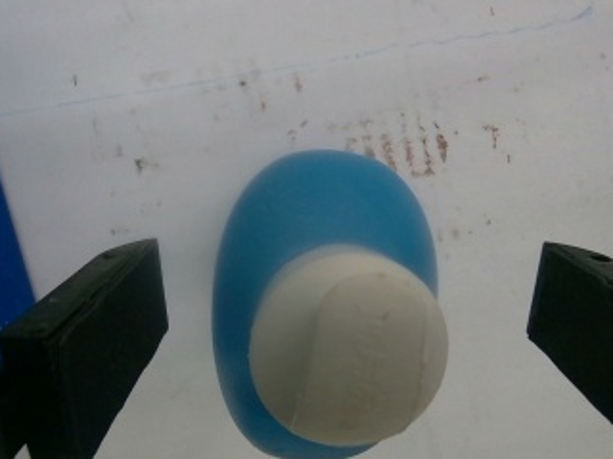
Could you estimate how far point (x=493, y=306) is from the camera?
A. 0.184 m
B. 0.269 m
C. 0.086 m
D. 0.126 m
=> B. 0.269 m
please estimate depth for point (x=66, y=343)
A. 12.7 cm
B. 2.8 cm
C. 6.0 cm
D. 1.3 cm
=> C. 6.0 cm
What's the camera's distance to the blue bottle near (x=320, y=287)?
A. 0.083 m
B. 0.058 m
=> B. 0.058 m
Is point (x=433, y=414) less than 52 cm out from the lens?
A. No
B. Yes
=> B. Yes
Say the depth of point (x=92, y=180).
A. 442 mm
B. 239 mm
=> B. 239 mm
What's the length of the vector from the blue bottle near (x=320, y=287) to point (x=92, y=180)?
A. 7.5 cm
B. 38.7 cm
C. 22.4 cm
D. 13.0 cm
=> C. 22.4 cm
